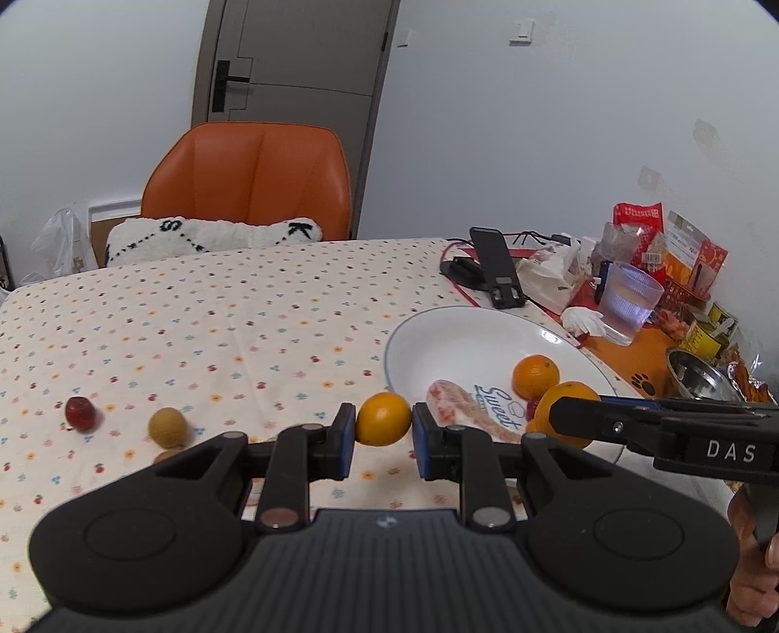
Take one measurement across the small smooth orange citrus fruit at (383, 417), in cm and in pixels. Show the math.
Real span ≈ 2.3 cm
Opposite edges: (383, 392), (383, 445)
Span in pixels = 445 - 392 = 53 px
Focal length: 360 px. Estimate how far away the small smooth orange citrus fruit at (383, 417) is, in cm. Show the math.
Depth = focal length × real span / span in pixels = 360 × 2.3 / 53 = 15.6 cm
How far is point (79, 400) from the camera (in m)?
0.182
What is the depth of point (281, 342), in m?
0.313
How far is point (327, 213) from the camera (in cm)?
68.5
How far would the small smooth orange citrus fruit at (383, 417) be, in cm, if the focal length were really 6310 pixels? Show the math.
Depth = focal length × real span / span in pixels = 6310 × 2.3 / 53 = 273.8 cm
